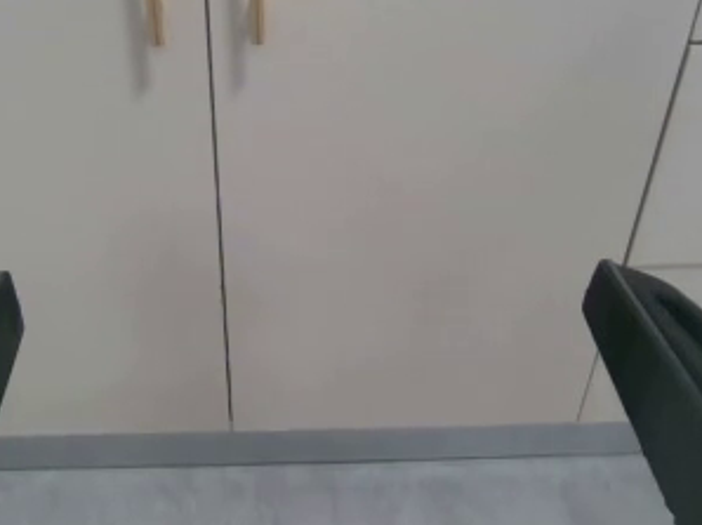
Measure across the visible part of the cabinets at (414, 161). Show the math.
Real span ≈ 40.2 cm
Endpoints: (220, 161), (651, 161)
Apparent span = 651 - 220 = 431 px
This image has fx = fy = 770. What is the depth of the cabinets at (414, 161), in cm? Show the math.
Depth = focal length * real span / apparent span = 770 * 40.2 / 431 = 71.8 cm
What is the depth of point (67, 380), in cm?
87.4
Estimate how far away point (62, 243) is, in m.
0.763
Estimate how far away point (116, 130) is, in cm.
69.3
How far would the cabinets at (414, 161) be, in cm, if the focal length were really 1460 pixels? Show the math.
Depth = focal length * real span / apparent span = 1460 * 40.2 / 431 = 136.2 cm
